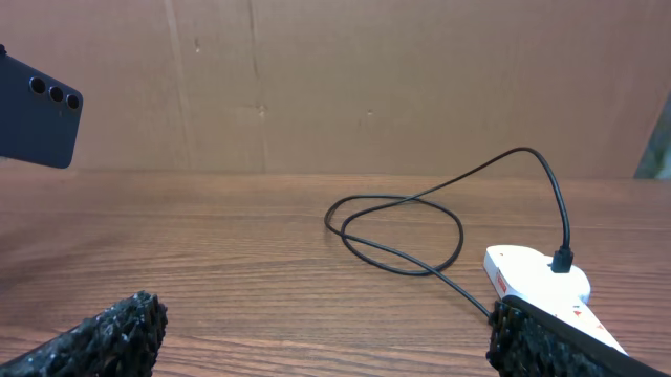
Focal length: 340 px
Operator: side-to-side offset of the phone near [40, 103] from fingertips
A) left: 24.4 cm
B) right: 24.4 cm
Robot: A
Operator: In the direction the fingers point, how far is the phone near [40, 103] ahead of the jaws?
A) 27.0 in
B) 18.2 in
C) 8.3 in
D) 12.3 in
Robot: C
